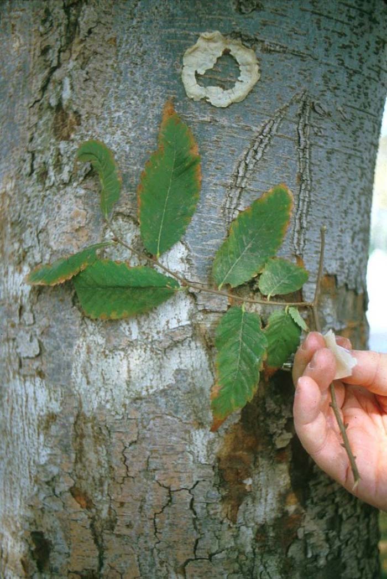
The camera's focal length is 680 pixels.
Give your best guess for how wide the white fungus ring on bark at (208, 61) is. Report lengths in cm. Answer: Approximately 4.6 centimetres.
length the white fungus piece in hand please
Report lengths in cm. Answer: Approximately 2.9 centimetres.
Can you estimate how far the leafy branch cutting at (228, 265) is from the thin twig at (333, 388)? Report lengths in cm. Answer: Approximately 9.7 centimetres.
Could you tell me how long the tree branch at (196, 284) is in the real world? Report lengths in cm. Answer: Approximately 12.3 centimetres.
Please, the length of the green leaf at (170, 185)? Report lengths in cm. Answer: Approximately 9.0 centimetres.
